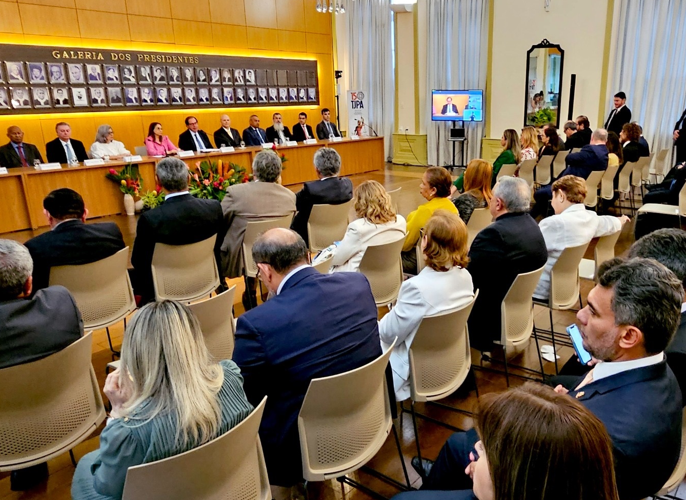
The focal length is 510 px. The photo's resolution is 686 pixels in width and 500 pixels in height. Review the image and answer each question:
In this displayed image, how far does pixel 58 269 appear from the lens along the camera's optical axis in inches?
118

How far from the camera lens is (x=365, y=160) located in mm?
11640

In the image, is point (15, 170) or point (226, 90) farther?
point (226, 90)

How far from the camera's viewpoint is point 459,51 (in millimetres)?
12116

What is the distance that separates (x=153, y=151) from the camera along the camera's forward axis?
8689 millimetres

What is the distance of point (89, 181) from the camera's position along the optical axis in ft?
24.7

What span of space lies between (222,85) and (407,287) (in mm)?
9600

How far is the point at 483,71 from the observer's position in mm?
11941

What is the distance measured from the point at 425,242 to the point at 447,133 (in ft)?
35.5

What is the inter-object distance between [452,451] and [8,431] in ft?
5.52

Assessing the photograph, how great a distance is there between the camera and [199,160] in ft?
27.6

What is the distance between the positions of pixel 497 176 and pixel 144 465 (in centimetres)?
650

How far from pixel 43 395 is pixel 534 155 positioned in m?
7.01

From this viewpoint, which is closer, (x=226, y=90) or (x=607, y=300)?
(x=607, y=300)

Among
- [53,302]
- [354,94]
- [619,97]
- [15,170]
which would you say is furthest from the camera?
[354,94]

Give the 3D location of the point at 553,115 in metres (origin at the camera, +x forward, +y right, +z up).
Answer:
(10.56, 4.24, 2.72)

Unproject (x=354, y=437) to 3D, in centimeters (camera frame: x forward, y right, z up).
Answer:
(194, 4, -72)

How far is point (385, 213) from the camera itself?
3.56 m

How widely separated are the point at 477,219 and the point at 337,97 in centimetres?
953

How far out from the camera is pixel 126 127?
960 cm

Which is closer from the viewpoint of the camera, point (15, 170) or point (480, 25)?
point (15, 170)

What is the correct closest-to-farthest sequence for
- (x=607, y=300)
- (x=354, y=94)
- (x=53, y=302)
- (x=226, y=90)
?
(x=607, y=300) < (x=53, y=302) < (x=226, y=90) < (x=354, y=94)

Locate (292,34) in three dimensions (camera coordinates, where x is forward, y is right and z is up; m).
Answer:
(12.03, -1.20, 5.10)
